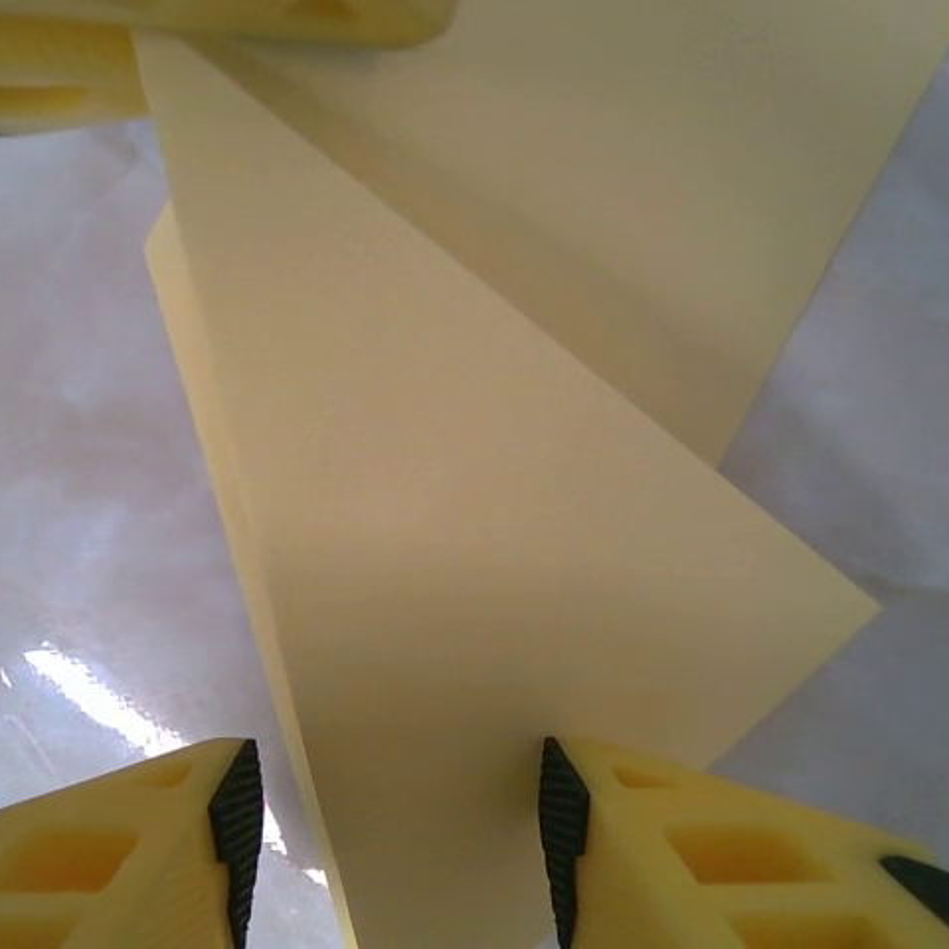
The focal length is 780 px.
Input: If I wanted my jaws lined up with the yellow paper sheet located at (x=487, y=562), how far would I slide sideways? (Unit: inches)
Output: Right: 0.5 inches
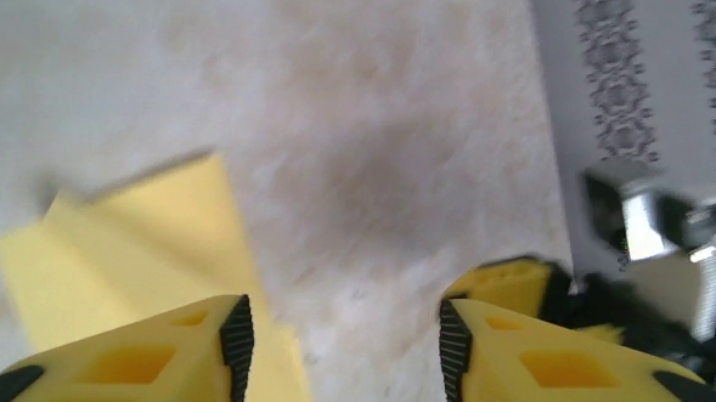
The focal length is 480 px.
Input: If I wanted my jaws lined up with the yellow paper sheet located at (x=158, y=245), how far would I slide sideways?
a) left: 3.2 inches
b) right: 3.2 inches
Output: a
